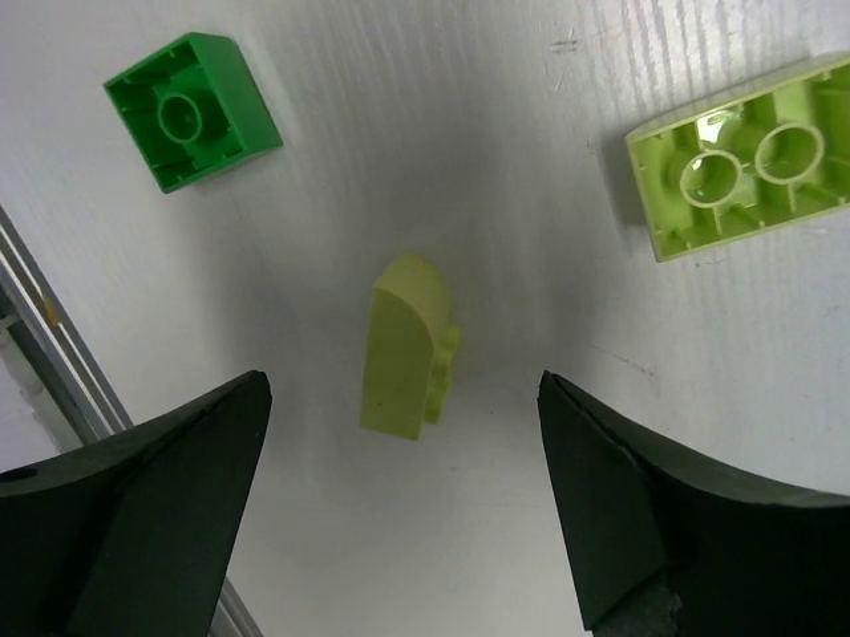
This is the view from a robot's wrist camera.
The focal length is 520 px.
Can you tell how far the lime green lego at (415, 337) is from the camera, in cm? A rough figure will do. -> About 14 cm.
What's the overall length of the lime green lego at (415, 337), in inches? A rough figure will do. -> About 2 in.
